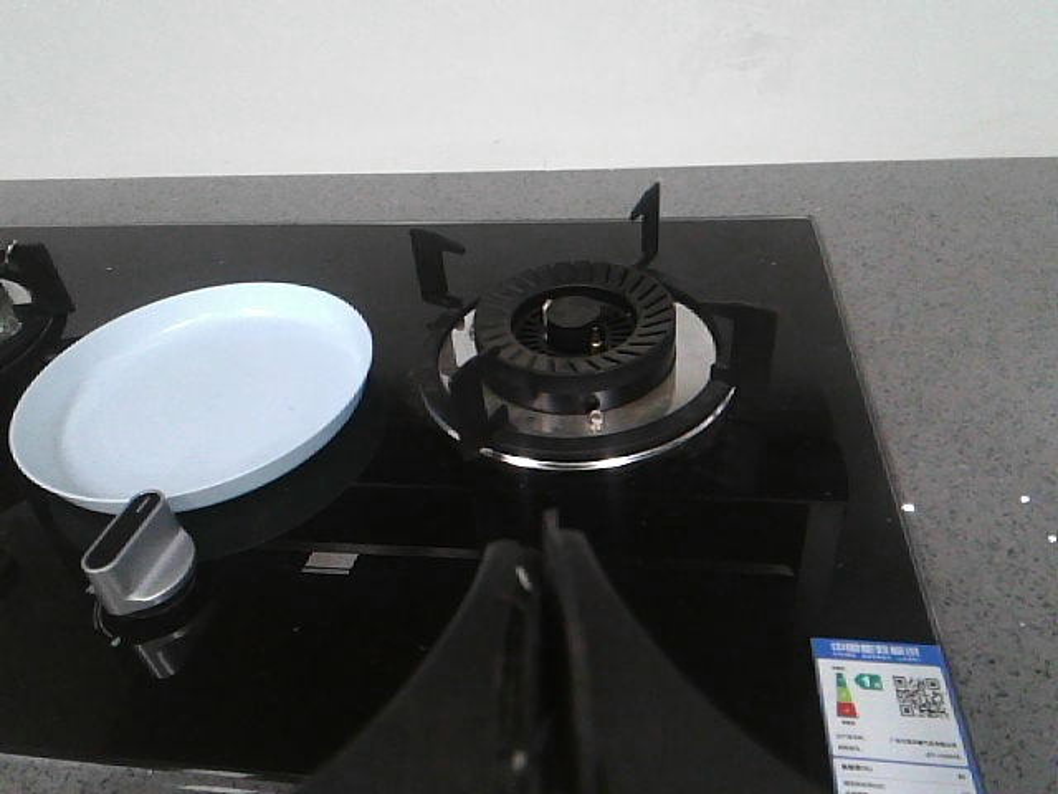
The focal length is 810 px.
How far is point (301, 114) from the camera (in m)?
0.70
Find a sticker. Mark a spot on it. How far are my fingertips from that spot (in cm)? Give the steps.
Where the fingertips would meet: at (540, 599), depth ~ 11.7 cm
Sticker: at (890, 707), depth ~ 28.1 cm
Forward = object depth - fingertip depth = 28.1 - 11.7 = 16.4 cm
Right of the fingertips ~ 12.1 cm
Down from the fingertips ~ 8.1 cm
Total distance = sqrt(forward**2 + right**2 + down**2) = sqrt(16.4**2 + 12.1**2 + 8.1**2) = 21.9 cm
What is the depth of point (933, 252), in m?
0.52
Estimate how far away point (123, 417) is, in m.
0.45
